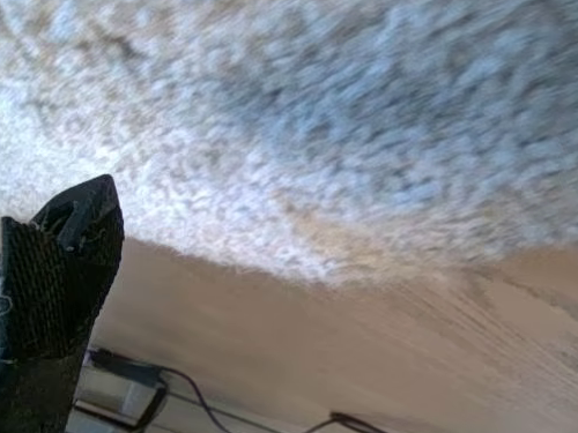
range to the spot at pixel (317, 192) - 21.3 centimeters.
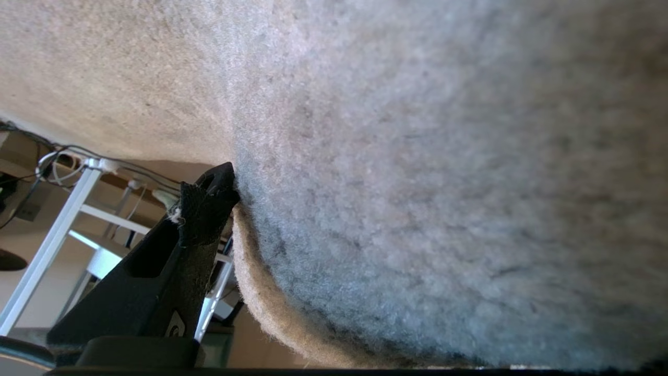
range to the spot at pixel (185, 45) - 17.2 centimeters.
